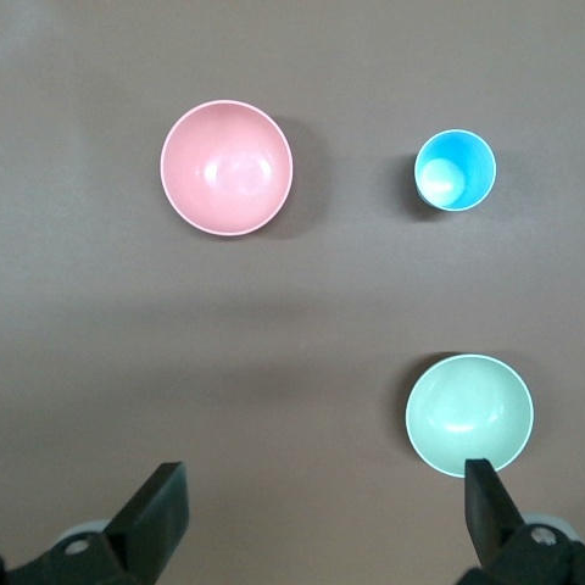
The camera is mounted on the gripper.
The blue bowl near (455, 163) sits 42.3 cm from the gripper's fingertips.
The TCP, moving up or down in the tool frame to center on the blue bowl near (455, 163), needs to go 16.1 cm up.
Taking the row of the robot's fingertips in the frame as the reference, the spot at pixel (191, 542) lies below it.
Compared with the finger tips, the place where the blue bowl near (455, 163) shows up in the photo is higher.
